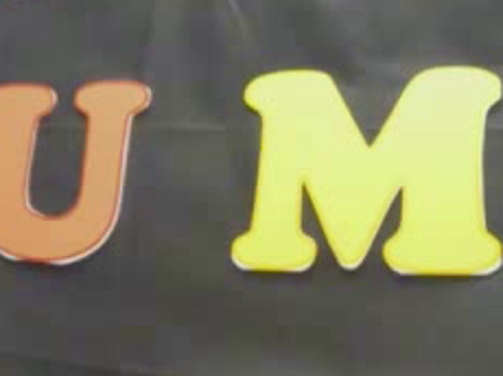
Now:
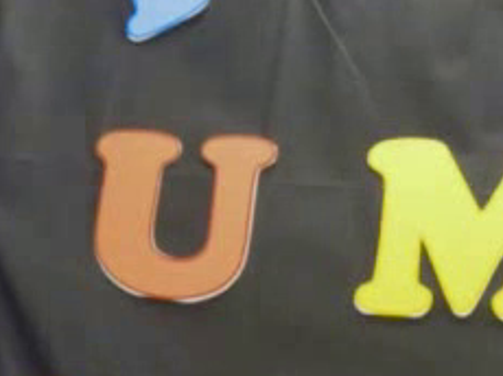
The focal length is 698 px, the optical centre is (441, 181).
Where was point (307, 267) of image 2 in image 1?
[183, 220]
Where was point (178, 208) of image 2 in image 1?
[52, 163]
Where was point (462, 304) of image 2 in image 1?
[350, 255]
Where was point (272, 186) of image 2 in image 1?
[145, 133]
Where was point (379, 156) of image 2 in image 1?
[256, 92]
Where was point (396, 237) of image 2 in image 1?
[276, 181]
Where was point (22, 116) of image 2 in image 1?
out of view
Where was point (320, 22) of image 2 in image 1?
out of view
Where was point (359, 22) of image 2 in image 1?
out of view
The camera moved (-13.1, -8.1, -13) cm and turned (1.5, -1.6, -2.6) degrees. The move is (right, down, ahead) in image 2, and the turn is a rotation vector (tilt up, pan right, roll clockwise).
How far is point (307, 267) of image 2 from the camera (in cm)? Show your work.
Match in image 1: (183, 220)
Lens distortion: too large to triangulate
Estimated depth ≈ 105.3 cm
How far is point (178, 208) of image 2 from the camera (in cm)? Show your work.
Match in image 1: (52, 163)
Lens distortion: too large to triangulate
Estimated depth ≈ 106.0 cm
